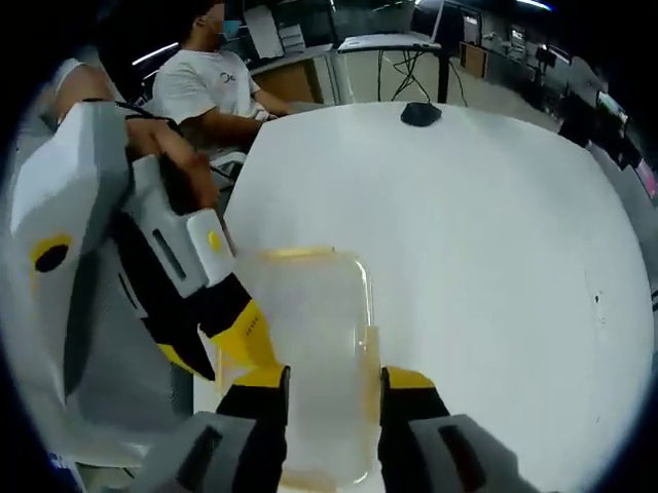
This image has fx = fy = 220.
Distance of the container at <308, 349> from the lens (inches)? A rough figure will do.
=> I'd say 8 in.
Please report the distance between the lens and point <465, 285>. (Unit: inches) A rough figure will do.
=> It's 8 in away.
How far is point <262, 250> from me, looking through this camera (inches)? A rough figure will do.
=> The depth is 10 in.
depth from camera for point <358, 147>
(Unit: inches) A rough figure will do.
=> It's roughly 13 in from the lens.
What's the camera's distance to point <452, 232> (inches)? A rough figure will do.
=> The depth is 9 in.
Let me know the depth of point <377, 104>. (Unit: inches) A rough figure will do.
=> 15 in or so.
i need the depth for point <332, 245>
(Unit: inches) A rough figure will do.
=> That's 10 in.
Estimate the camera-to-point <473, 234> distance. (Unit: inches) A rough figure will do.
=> Approximately 9 in.
